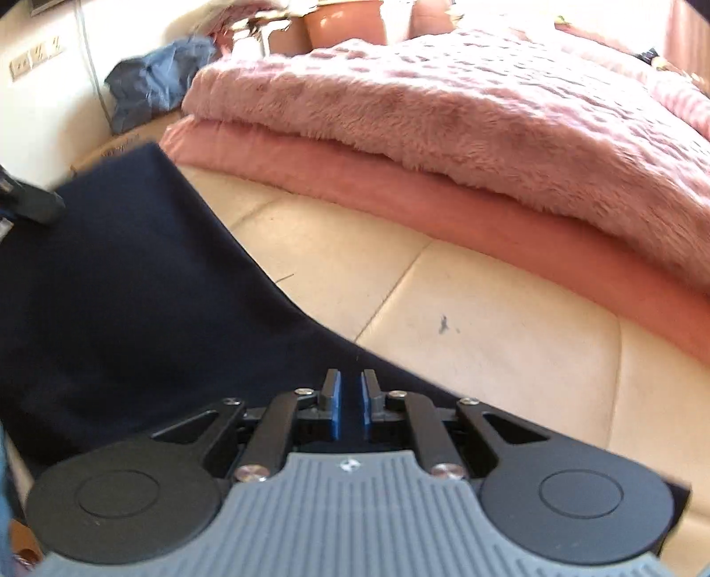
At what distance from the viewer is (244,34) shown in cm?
122.2

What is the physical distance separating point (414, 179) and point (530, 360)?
0.213m

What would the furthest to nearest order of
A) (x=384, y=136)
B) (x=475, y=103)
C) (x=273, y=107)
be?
(x=273, y=107) → (x=384, y=136) → (x=475, y=103)

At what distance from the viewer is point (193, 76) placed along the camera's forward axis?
1014 millimetres

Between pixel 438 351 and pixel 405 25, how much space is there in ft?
6.598

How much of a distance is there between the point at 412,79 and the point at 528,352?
294 millimetres

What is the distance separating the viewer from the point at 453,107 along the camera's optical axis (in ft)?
0.892

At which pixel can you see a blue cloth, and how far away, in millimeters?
[155, 84], 906 millimeters

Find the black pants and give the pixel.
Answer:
(132, 284)

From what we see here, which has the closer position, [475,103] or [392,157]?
[475,103]

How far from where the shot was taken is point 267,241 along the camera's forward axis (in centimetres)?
29.8

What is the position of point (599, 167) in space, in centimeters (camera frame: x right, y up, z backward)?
(21.7, 11.4, -21.6)

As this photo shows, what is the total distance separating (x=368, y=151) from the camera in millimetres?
344

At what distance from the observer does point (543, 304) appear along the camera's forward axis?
0.740 feet

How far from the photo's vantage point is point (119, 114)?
3.034 feet

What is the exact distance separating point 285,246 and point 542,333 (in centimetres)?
22.4

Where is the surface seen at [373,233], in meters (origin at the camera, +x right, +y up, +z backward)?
(0.018, 0.058, -0.296)

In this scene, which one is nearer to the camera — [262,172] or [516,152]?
[516,152]

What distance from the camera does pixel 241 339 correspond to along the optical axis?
19.1 cm
